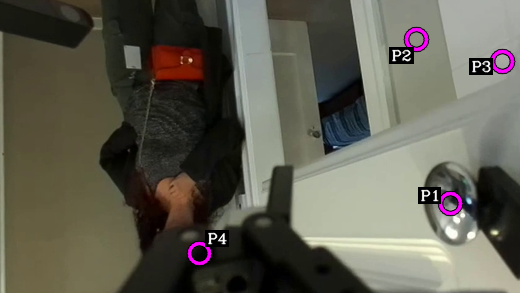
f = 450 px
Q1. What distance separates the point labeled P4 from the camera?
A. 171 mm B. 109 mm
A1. B

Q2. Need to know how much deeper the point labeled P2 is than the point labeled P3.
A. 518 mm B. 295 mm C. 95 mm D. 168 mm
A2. D

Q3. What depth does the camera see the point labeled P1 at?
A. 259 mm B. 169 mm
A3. B

